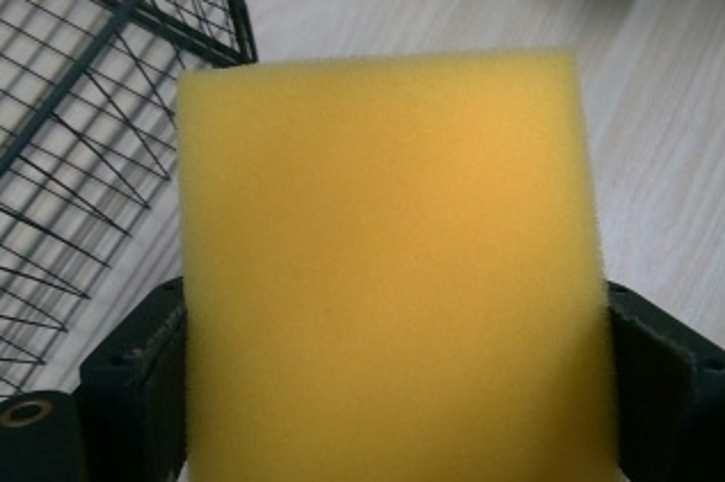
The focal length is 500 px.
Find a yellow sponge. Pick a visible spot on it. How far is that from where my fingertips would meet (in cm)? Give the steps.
Where the fingertips would meet: at (385, 302), depth ≈ 11.4 cm
Yellow sponge: at (401, 371), depth ≈ 7.7 cm
Ahead = object depth − fingertip depth = 7.7 − 11.4 = -3.7 cm
Right of the fingertips ≈ -0.1 cm
Down from the fingertips ≈ 0.8 cm
Total distance = √(ahead² + right² + down²) = √((-3.7)² + (-0.1)² + 0.8²) = 3.8 cm
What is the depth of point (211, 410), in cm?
8.0
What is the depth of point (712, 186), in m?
0.20
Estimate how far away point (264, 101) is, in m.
0.08
